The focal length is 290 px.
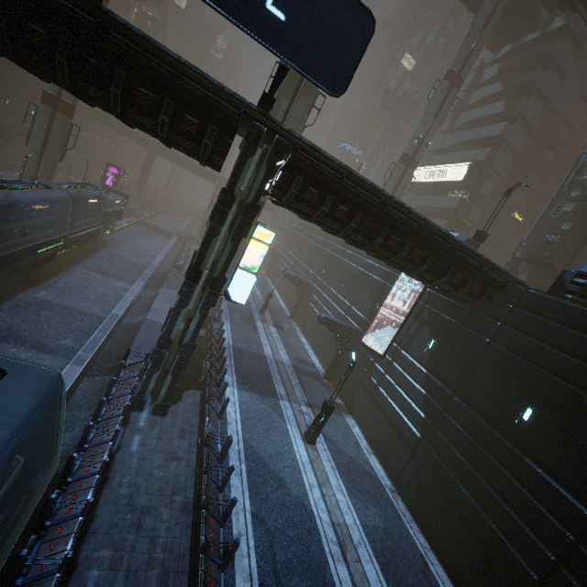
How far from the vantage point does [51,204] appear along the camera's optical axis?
61.2ft

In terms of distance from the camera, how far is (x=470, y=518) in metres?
11.9

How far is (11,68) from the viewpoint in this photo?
3431cm

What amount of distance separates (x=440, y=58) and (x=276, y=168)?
6628 centimetres

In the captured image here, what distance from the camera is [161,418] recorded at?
1245 cm

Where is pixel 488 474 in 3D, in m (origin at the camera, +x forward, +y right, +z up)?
(11.96, 7.94, -7.38)

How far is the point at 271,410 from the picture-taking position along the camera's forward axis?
16625 mm

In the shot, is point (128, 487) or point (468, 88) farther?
point (468, 88)

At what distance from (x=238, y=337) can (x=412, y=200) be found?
111 ft

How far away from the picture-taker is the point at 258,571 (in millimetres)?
8891

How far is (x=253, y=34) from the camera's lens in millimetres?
6691

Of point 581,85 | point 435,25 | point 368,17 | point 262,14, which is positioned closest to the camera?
point 262,14

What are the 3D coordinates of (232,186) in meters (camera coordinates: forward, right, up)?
(10.22, -2.12, 3.72)

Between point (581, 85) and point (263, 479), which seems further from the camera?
point (581, 85)

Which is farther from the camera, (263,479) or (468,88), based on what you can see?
(468,88)

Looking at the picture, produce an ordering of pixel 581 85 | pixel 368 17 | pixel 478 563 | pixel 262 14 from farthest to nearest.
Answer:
pixel 581 85 > pixel 478 563 > pixel 368 17 > pixel 262 14

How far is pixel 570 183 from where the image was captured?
24094 millimetres

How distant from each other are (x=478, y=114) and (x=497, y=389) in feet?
128

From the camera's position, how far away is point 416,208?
137 ft

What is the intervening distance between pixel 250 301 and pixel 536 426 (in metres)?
26.9

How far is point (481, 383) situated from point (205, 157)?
15106 millimetres

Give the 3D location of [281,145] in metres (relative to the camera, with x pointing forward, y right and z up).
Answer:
(10.13, -0.43, 5.11)

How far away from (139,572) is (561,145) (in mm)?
52410
